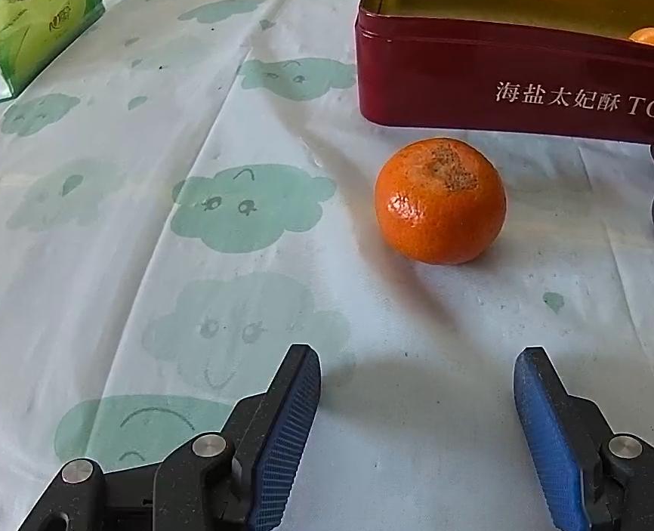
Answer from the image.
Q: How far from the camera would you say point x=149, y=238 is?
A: 173 millimeters
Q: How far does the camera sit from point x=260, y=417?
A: 91 millimeters
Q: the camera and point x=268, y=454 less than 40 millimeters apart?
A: no
